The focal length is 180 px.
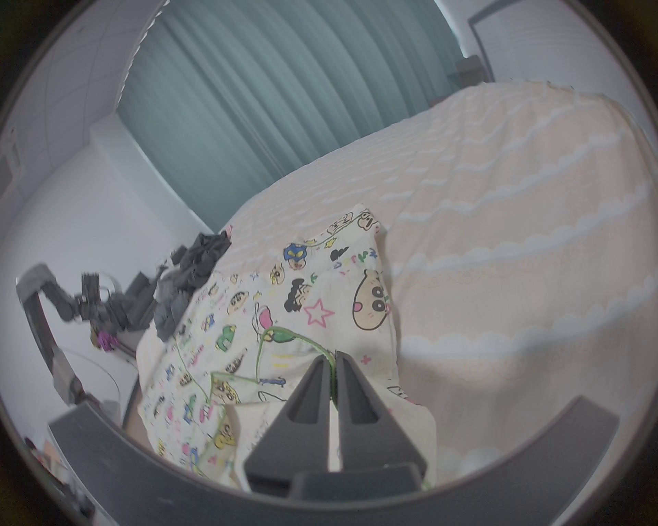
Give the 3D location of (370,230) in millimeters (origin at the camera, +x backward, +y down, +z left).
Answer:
(-230, -43, -56)

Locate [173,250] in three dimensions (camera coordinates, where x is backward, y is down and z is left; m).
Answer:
(-1.943, -0.170, 2.105)

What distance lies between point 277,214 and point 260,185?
1.35 meters

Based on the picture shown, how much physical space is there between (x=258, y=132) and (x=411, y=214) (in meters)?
1.65

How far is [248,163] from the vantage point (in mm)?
1499

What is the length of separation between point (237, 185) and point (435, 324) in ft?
6.93

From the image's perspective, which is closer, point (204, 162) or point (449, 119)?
point (449, 119)

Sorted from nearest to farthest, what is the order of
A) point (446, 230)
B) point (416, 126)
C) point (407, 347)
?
point (407, 347), point (446, 230), point (416, 126)

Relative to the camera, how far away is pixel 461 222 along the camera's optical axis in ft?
0.52

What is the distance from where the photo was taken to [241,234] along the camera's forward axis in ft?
2.27

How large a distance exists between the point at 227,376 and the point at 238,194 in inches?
81.44

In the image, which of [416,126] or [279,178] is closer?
[416,126]

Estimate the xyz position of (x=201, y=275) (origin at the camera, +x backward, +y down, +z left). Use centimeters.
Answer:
(-52.8, 4.4, 43.5)

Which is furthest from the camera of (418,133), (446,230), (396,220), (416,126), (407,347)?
(416,126)

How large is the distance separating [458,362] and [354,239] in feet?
0.61

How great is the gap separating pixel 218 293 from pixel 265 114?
151.3cm

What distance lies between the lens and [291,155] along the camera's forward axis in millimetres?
1398

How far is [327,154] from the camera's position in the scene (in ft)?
3.28

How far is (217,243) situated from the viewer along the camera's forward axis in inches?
25.58

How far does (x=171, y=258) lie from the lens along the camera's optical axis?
1.86m

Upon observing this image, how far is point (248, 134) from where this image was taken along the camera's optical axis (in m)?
1.28

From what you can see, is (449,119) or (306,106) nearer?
(449,119)

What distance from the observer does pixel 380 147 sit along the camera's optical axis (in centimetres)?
54.9
